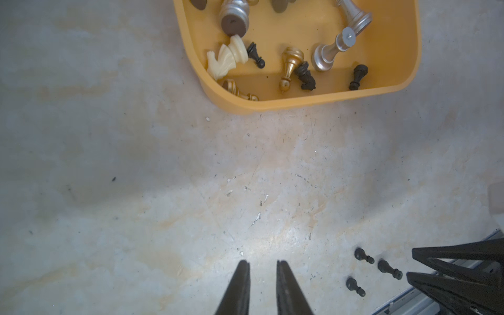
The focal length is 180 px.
How far is the black pawn at (251, 50) from where the fingertips are? Measure in mm. Digits only.
183

